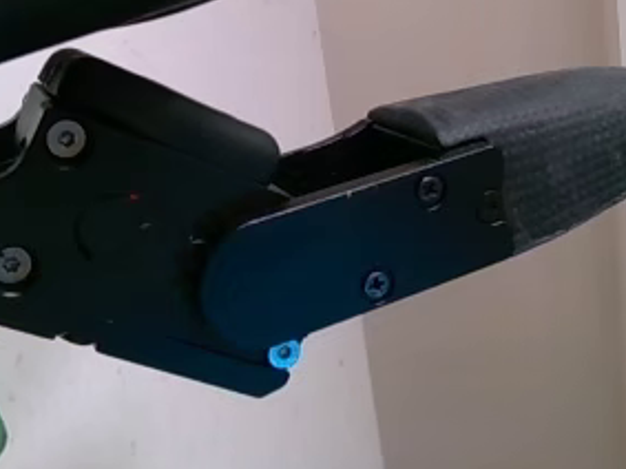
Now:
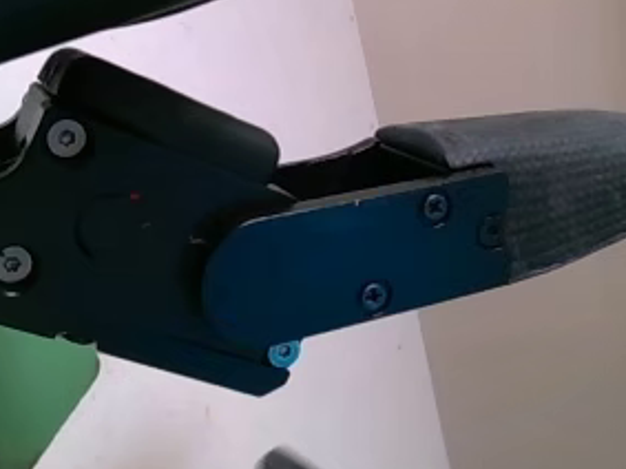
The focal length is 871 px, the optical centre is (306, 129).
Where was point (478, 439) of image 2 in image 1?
[415, 456]
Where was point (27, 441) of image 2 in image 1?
out of view
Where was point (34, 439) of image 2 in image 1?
out of view
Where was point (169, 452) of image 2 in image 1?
out of view
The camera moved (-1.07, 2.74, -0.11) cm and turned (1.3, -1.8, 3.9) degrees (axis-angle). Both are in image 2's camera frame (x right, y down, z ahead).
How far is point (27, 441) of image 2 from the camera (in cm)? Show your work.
Match in image 1: out of view, so can't triangulate
Depth ≈ 18.1 cm
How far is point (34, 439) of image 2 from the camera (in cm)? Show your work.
Match in image 1: out of view, so can't triangulate
Depth ≈ 18.3 cm
